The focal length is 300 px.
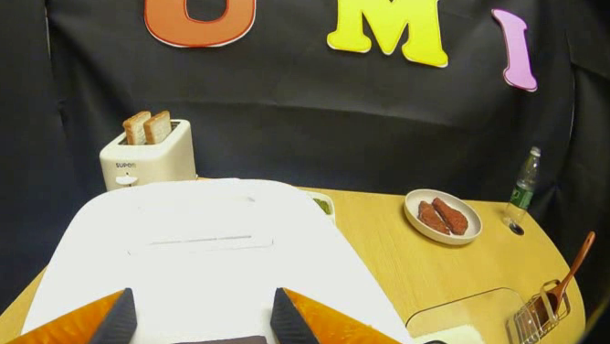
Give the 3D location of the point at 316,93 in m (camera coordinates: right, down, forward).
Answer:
(0.037, -0.217, 0.701)

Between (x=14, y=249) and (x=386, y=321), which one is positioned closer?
(x=386, y=321)

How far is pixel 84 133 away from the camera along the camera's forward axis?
62.9cm

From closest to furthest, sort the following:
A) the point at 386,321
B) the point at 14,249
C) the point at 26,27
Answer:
the point at 386,321 → the point at 26,27 → the point at 14,249

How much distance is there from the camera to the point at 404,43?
0.671 m

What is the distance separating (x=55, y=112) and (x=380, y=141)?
871 millimetres

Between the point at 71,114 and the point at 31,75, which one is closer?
the point at 31,75

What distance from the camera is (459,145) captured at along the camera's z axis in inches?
30.95

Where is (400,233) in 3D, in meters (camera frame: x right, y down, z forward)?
(0.198, 0.133, 0.553)

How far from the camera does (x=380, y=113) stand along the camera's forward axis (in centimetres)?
73.3

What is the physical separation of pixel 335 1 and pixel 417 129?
1.400ft

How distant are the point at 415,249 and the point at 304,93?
46.9 centimetres

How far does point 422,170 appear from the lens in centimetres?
81.0

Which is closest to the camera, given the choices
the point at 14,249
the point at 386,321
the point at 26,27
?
the point at 386,321

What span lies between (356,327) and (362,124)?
0.679 m

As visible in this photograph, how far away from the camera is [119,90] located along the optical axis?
1.999 ft

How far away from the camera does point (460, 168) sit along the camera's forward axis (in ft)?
2.690

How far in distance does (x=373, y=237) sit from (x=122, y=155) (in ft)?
1.536

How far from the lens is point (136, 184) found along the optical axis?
38.3 centimetres

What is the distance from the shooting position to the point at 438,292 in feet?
1.328

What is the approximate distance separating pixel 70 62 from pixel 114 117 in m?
0.227

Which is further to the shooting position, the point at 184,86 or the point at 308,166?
the point at 308,166

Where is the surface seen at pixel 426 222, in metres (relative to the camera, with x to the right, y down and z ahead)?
(0.267, 0.114, 0.576)
